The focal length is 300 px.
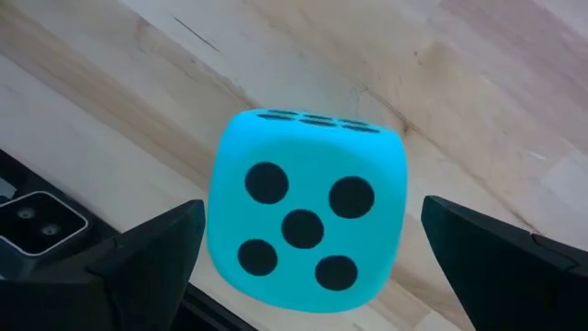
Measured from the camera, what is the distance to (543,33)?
163 millimetres

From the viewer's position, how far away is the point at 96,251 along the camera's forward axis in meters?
0.068

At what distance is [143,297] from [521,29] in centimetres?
21.3

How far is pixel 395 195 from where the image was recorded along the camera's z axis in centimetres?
11.2

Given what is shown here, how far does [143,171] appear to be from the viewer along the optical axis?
0.212 meters

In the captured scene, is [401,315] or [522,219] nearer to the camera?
[522,219]

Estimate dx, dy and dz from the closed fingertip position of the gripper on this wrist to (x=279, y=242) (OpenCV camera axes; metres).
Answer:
(-0.016, 0.012, 0.009)

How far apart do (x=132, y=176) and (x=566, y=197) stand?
0.282m

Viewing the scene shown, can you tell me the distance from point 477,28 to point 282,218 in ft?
0.500

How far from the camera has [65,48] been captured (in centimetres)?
19.9

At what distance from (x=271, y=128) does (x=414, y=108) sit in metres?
0.107

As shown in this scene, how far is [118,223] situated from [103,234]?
14 millimetres

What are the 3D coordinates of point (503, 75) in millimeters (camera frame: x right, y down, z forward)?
(120, -50, 170)

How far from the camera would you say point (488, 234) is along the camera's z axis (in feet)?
0.251

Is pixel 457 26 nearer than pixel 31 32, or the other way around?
pixel 457 26

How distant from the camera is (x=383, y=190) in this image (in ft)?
0.366

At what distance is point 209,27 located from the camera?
7.26 inches

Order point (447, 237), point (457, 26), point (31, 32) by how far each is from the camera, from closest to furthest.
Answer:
point (447, 237) < point (457, 26) < point (31, 32)

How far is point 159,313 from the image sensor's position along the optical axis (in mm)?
78

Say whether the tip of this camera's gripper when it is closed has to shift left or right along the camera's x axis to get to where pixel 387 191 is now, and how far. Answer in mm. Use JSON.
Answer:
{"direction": "right", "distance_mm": 24}

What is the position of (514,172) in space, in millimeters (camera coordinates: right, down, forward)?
(134, 5, 181)

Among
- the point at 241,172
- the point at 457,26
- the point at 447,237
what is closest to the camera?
the point at 447,237

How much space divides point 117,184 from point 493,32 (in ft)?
0.852

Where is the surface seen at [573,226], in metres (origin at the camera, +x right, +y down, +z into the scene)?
(0.172, 0.038, 0.183)

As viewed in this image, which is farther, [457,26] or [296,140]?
[457,26]

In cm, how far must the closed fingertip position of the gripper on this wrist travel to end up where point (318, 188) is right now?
1.0

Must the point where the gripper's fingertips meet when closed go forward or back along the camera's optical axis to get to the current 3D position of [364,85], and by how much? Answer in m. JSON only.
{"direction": "forward", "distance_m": 0.071}
